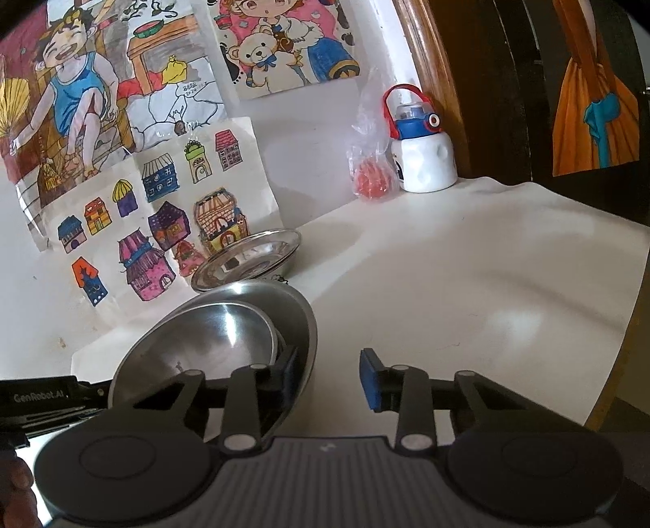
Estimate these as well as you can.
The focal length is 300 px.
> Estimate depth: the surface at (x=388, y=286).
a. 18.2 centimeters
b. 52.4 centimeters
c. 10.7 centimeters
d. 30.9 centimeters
d.
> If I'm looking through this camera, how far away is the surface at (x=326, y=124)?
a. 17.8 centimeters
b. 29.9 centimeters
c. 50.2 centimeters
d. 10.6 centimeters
c.
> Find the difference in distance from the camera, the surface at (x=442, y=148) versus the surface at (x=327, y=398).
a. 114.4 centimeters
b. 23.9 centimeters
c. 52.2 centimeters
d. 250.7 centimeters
b.
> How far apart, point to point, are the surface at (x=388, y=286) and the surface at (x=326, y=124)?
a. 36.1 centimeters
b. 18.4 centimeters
a.
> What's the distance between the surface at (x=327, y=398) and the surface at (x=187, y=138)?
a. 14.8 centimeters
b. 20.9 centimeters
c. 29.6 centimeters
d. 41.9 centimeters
d.
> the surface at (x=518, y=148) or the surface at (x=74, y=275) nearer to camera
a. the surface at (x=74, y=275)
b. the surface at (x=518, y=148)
a.
